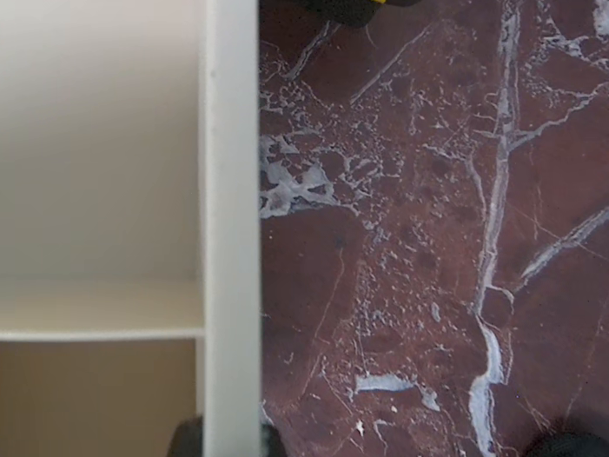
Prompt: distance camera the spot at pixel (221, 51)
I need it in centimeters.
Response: About 8.2 cm.

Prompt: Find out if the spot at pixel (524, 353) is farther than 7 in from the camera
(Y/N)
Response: Y

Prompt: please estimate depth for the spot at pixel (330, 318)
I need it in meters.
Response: Its depth is about 0.375 m.

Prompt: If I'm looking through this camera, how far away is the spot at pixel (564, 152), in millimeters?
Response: Somewhere near 383 mm.

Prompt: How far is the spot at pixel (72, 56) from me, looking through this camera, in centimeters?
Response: Estimated at 13.9 cm.

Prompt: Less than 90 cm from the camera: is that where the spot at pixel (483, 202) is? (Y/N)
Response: Y

